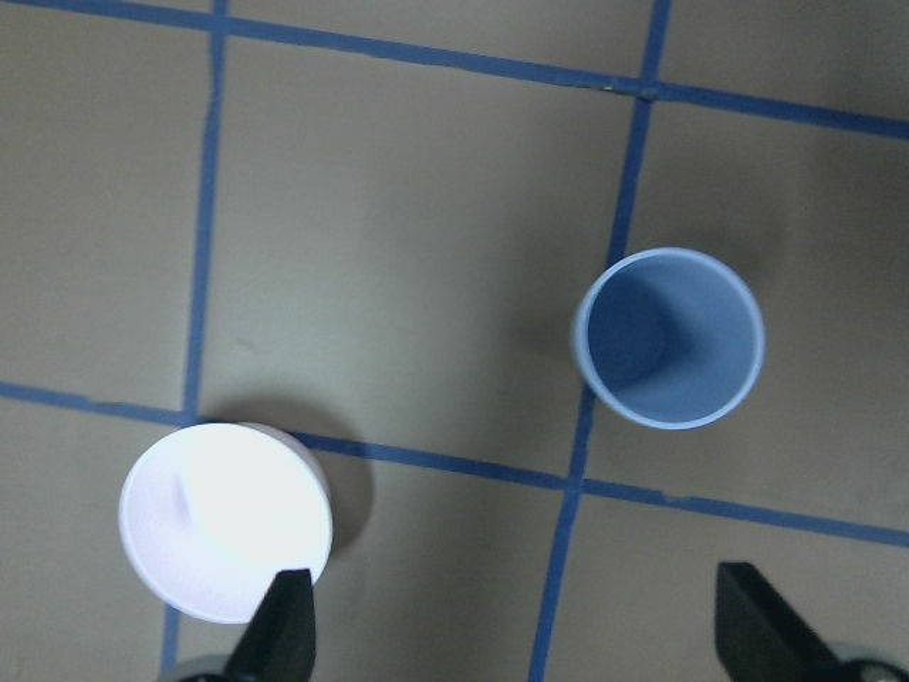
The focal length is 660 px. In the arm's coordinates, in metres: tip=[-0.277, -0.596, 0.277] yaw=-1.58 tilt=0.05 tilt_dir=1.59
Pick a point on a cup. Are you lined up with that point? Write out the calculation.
Cup: pixel (225, 507)
Spot straight below the gripper: (499, 387)
Offset right in the picture ≈ -0.179 m
Offset up in the picture ≈ -0.077 m
Picture right, in the arm's axes = (cos(yaw), sin(yaw)) = (cos(-1.58), sin(-1.58)) = (-0.009, -1.000)
Picture up, in the arm's axes = (-sin(yaw), cos(yaw)) = (1.000, -0.009)
Move = offset right × picture right + offset up × picture up = -0.179 × (-0.009, -1.000) + (-0.077) × (1.000, -0.009) = (-0.075, 0.180) m
Goal = tip + move = (-0.277, -0.596) + (-0.075, 0.180) = (-0.352, -0.416) m
Distance to move = √((-0.075)² + 0.180²) = 0.195 m
Lined up (within 0.02 m)? 0.195 ≥ 0.02, so no
